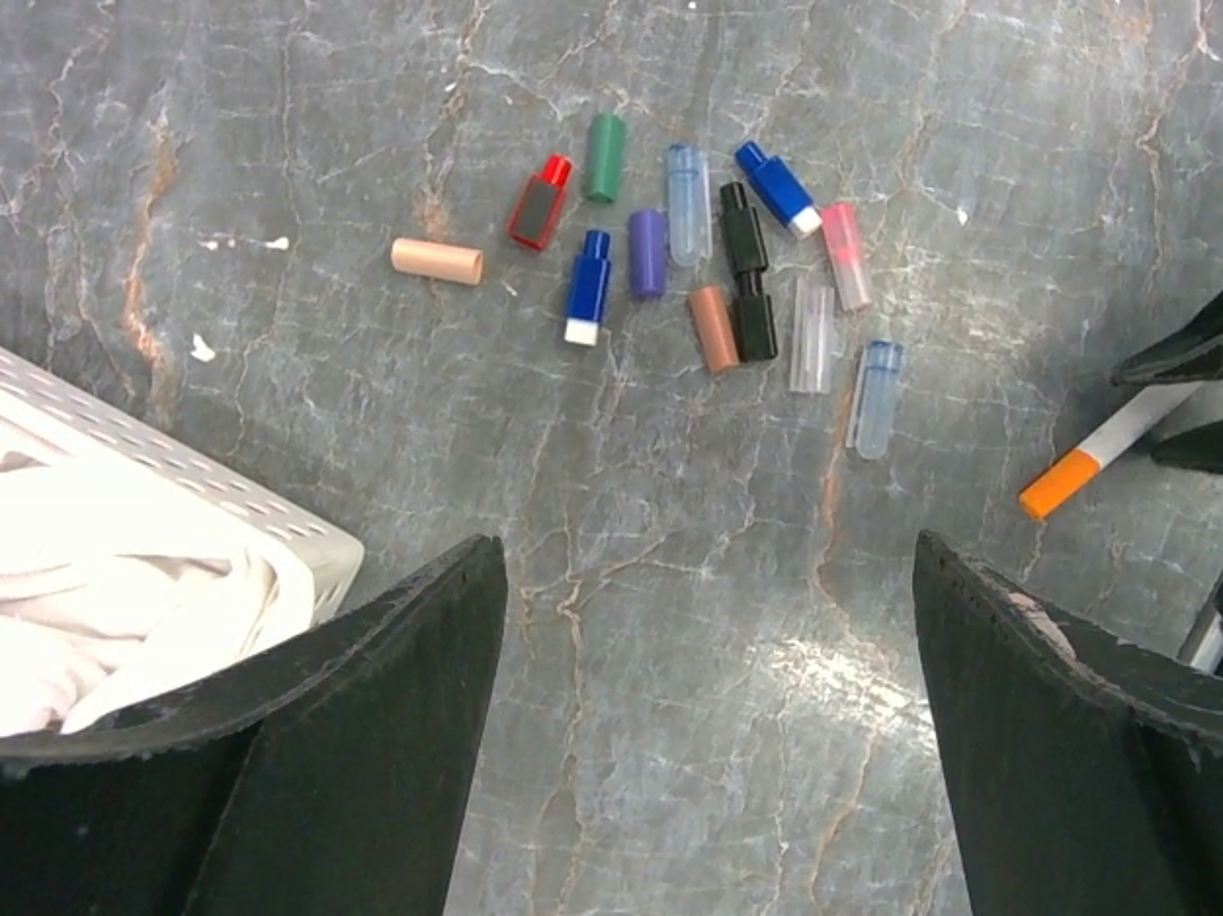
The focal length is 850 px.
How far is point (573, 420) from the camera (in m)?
0.315
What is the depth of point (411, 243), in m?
0.302
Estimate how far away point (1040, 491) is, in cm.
32.0
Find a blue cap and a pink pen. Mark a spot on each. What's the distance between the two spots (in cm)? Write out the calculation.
Blue cap: pixel (770, 178), depth ≈ 30.9 cm
Pink pen: pixel (841, 231), depth ≈ 31.3 cm
Gap in the image plane ≈ 3.2 cm
Depth gap = 31.3 - 30.9 = 0.4 cm
Straight-line distance = √(gap in the image plane² + depth gap²) = √(3.2² + 0.4²) = 3.2 cm
